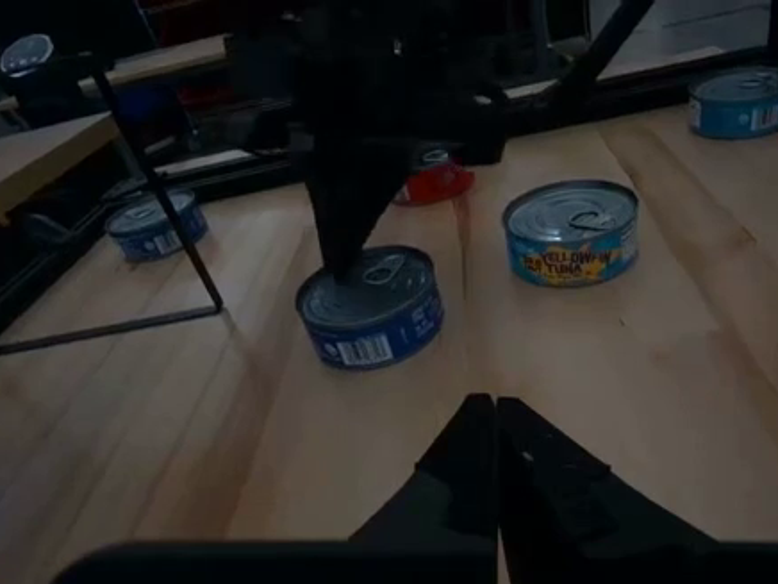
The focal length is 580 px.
Input: For a two-finger grasp, how wide is the blue-labelled tin located at [370, 313]?
A: 2 inches
B: 3 inches
C: 6 inches
D: 11 inches
Output: B
Input: Work out which of the blue tin located at [140, 229] and the blue-labelled tin located at [370, 313] is closer to the camera.
A: the blue-labelled tin
B: the blue tin
Output: A
